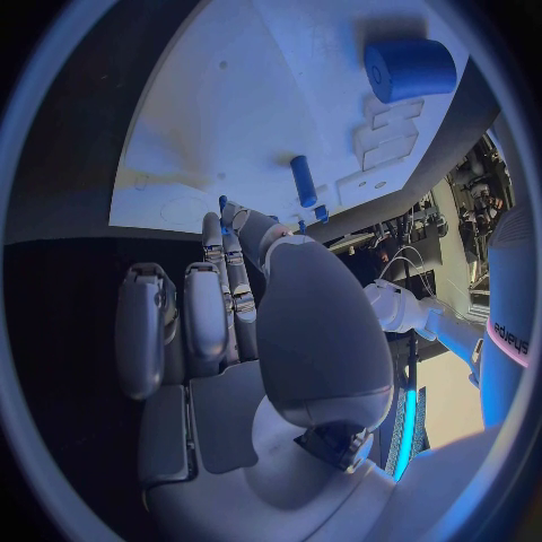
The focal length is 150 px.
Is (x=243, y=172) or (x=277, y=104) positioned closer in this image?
(x=277, y=104)

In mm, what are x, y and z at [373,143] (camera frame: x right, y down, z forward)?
(105, -101, 108)

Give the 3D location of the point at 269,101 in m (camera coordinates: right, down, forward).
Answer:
(0.002, -0.096, 0.081)

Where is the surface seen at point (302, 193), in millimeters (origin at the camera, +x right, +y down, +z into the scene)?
(31, -55, 127)

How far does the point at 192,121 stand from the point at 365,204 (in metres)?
0.41

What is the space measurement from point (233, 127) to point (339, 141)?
0.11 m

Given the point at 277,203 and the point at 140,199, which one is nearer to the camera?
the point at 140,199

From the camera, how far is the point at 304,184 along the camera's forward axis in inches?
4.93

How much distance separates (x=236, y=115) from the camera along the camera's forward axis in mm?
87

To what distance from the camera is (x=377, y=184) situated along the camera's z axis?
217 millimetres

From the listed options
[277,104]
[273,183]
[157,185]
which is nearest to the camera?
[277,104]

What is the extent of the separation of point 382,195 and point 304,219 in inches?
7.96

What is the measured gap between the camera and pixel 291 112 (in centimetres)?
9.3

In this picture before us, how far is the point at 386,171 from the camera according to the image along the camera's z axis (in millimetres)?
179

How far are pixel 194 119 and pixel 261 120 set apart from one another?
0.164 ft

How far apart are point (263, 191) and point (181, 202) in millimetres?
107

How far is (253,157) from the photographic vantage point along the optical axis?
5.22 inches

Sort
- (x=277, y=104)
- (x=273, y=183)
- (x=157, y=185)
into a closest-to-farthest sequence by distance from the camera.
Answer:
(x=277, y=104)
(x=157, y=185)
(x=273, y=183)

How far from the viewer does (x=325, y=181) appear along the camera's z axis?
19.6 centimetres

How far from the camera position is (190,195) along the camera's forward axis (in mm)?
155

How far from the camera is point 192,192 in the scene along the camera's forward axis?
15.2cm

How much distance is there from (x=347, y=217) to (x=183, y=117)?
1.501ft

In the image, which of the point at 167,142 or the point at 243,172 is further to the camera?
the point at 243,172
